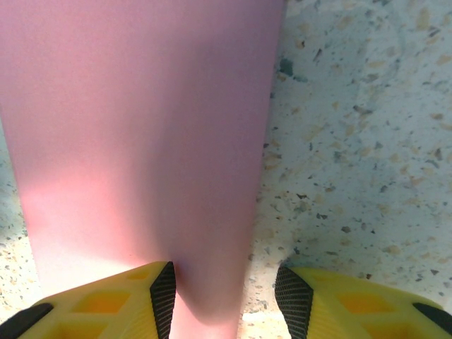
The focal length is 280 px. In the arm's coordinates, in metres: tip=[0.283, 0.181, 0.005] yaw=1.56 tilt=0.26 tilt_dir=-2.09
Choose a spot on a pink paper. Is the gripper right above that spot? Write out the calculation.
Pink paper: pixel (135, 100)
Where the gripper would land: (231, 274)
Gap right in the image ≈ -0.028 m
Gap up in the image ≈ 0.057 m
Image right, in the arm's axes = (cos(yaw), sin(yaw)) = (cos(1.56), sin(1.56)) = (0.011, 1.000)
Image up, in the arm's axes = (-sin(yaw), cos(yaw)) = (-1.000, 0.011)
Move = gap right * image right + gap up * image up = -0.028 * (0.011, 1.000) + 0.057 * (-1.000, 0.011) = (-0.057, -0.027) m
Target = tip + move = (0.283, 0.181) + (-0.057, -0.027) = (0.226, 0.154) m
Distance to move = sqrt((-0.057)^2 + (-0.027)^2) = 0.063 m
Lined up (within 0.02 m)? 0.063 >= 0.02, so no
